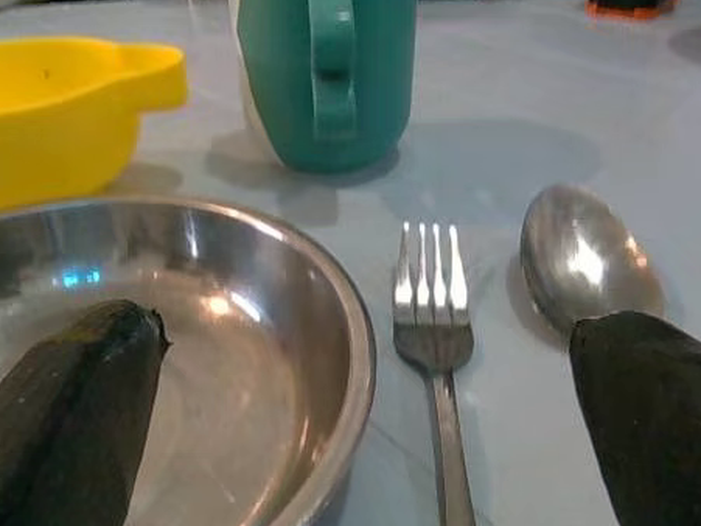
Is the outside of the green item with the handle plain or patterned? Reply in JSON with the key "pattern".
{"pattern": "plain"}
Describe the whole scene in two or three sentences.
You are looking across a pale, slightly glossy surface set with kitchenware. A shiny metal bowl is on the left, with a fork and a spoon to its right, while a yellow container and a green cup stand further back. Your two dark gripper fingers reach in from the sides, and a small part of an orange and black object shows at the top right.
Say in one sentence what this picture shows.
A metal bowl, a fork, a spoon, a green cup with a handle and a yellow container sit on a pale surface, with your dark gripper fingers at the left and right edges.
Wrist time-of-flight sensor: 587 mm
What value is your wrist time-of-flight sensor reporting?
Your wrist time-of-flight sensor is reporting 587 mm.
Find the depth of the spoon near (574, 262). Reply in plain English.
From the lens, the spoon near (574, 262) is about 19.8 cm away.
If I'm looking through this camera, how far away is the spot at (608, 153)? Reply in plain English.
From the lens, the spot at (608, 153) is about 30.7 cm away.
